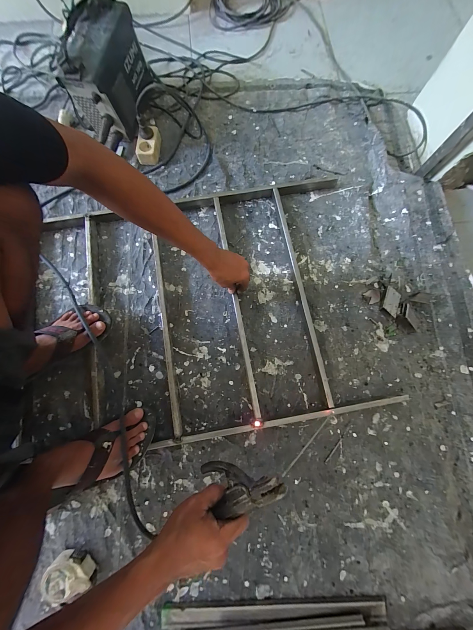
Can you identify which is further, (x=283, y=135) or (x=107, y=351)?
(x=283, y=135)

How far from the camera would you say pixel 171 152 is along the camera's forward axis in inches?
29.29

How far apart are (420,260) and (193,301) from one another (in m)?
0.631

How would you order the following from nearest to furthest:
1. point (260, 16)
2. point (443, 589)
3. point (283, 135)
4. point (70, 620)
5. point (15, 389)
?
1. point (70, 620)
2. point (15, 389)
3. point (443, 589)
4. point (283, 135)
5. point (260, 16)

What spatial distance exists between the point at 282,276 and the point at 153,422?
0.487 metres

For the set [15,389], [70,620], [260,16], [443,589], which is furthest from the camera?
[260,16]

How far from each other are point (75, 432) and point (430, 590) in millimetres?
836

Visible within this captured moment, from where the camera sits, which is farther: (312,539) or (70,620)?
(312,539)

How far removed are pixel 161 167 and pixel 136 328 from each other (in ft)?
1.655

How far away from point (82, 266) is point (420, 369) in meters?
0.943

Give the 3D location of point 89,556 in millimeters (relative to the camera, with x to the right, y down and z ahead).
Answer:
(-311, 511, 482)

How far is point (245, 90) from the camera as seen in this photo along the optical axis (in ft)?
2.529

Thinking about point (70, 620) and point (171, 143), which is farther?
point (171, 143)

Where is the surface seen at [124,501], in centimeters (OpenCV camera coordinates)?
(-25.1, 41.7, 51.2)

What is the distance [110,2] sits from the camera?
57.9cm

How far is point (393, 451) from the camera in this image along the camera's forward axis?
0.540 meters

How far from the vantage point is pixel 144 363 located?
0.583 metres

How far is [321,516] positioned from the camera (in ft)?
1.672

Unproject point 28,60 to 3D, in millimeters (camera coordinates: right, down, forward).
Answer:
(-717, -878, 787)

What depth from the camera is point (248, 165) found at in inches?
28.19

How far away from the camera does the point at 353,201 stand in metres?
0.681

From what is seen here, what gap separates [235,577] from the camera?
48.6cm

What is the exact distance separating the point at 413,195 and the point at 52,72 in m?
1.212
